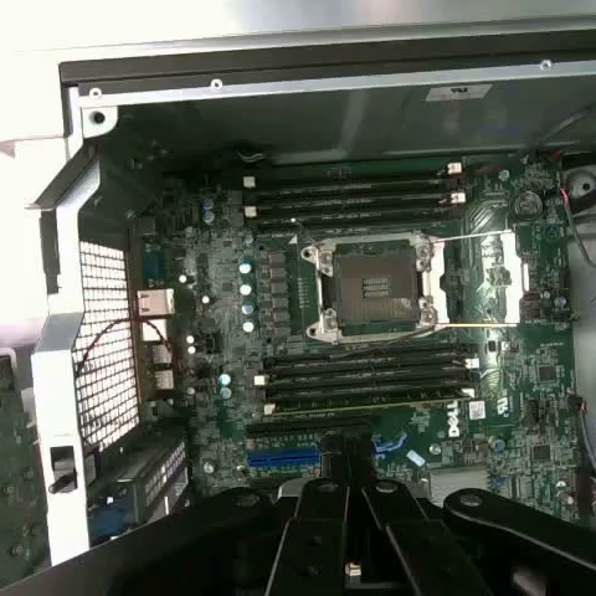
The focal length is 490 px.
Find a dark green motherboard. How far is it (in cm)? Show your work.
Location: (384, 301)
Opposite edges: (173, 353), (570, 335)
Span in the image = √((570 - 173)² + (353 - 335)²) = 397 px
Actual span ≈ 28.9 cm
Depth = focal length · actual span / span in the image = 490 · 28.9 / 397 = 35.7 cm
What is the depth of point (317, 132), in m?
0.293
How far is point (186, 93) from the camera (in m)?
0.200
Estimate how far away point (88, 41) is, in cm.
19.7
